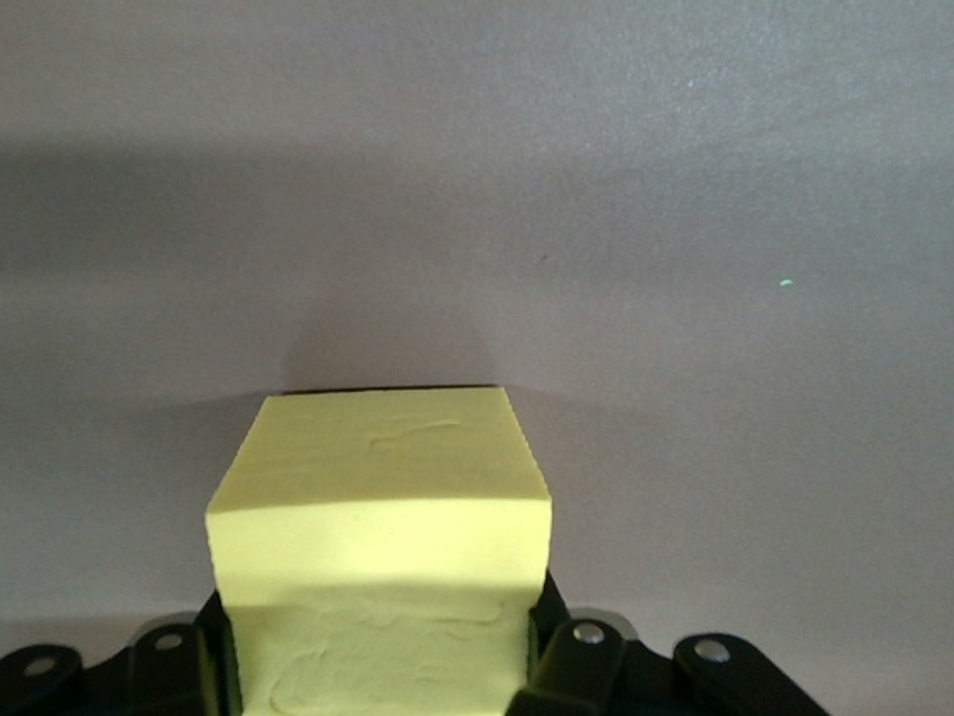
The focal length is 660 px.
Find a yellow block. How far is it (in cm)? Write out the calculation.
Location: (380, 519)
Edges: (213, 561), (546, 561)
Apparent size = 546 - 213 = 333 px
Actual size ~ 6.0 cm
Depth = focal length * actual size / apparent size = 660 * 6.0 / 333 = 11.9 cm
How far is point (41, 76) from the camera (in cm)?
15.2
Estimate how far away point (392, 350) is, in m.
0.17
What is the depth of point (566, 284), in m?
0.17
